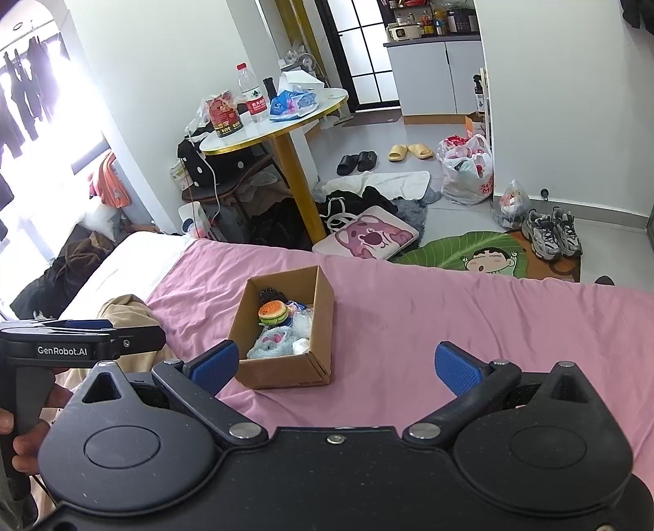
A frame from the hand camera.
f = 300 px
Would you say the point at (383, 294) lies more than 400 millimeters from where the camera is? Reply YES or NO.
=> YES.
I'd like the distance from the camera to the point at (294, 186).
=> 1157 millimeters.
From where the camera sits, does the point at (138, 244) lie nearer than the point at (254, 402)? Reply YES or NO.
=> NO.
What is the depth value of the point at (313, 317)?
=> 453 millimeters.
